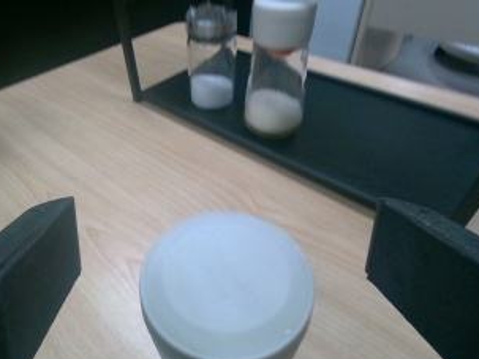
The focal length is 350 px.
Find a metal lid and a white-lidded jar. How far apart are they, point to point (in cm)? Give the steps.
Metal lid: pixel (211, 18), depth ~ 40.0 cm
White-lidded jar: pixel (282, 18), depth ~ 31.3 cm
Offset across the image ~ 7.4 cm
Depth offset = 40.0 - 31.3 = 8.7 cm
Distance = sqrt(offset across the image**2 + depth offset**2) = sqrt(7.4**2 + 8.7**2) = 11.4 cm
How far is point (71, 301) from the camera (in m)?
0.268
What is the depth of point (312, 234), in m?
0.298
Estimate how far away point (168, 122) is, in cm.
46.1
